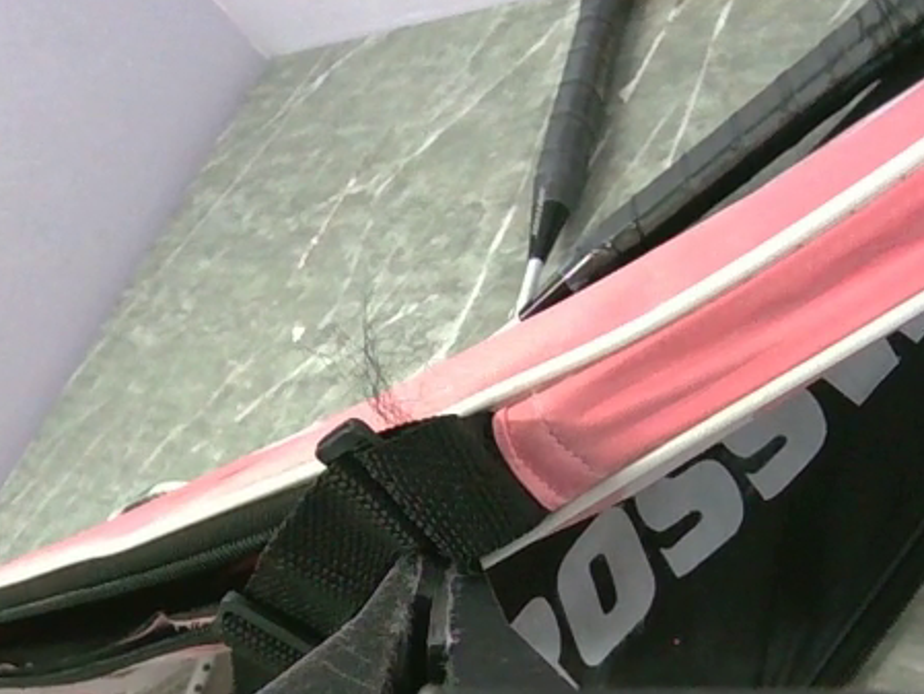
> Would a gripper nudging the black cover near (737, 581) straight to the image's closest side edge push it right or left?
right
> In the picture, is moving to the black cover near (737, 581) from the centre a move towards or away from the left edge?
away from
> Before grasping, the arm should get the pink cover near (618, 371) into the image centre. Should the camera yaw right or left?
right
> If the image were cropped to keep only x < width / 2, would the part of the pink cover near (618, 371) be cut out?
yes
